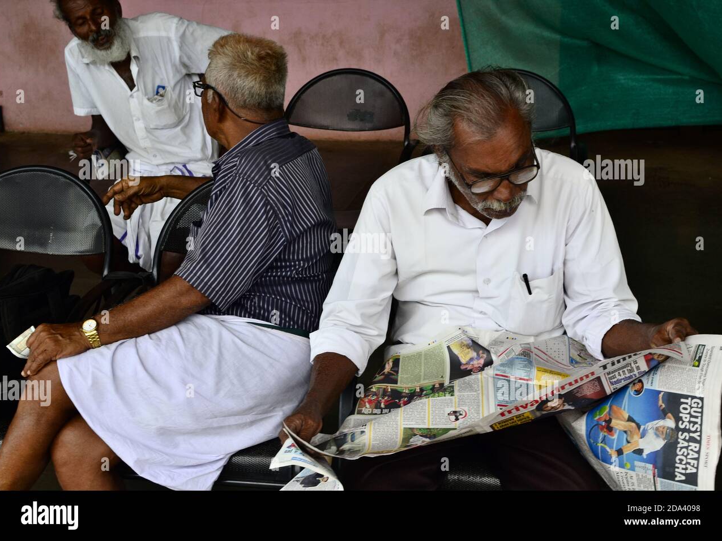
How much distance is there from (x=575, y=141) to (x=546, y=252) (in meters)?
1.39

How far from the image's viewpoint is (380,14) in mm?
6324

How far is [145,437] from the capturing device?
178cm

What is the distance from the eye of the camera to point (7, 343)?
6.92 feet

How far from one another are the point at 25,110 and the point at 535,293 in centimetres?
671

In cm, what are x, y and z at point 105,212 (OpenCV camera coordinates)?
(-81, -18, 233)

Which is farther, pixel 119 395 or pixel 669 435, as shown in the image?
pixel 119 395

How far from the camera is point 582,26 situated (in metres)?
3.78

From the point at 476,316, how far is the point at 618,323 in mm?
358

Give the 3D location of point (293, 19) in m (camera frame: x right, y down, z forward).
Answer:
(-0.60, -2.23, 6.53)

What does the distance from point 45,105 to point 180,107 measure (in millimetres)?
4472

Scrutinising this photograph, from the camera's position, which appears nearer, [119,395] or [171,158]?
[119,395]

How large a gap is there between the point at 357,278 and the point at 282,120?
1.90 feet

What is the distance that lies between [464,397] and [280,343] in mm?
565

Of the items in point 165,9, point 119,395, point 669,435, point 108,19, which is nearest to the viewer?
point 669,435

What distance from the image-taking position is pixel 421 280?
198 centimetres

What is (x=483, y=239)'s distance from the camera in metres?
1.90

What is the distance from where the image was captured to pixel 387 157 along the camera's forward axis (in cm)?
613

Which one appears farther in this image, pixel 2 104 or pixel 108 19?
pixel 2 104

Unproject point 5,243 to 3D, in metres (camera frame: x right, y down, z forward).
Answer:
(-1.18, -0.09, 2.44)

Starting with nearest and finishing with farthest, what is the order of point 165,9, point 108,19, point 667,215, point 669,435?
point 669,435 → point 108,19 → point 667,215 → point 165,9

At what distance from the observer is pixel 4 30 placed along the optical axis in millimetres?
7034

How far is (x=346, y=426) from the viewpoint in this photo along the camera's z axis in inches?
66.8
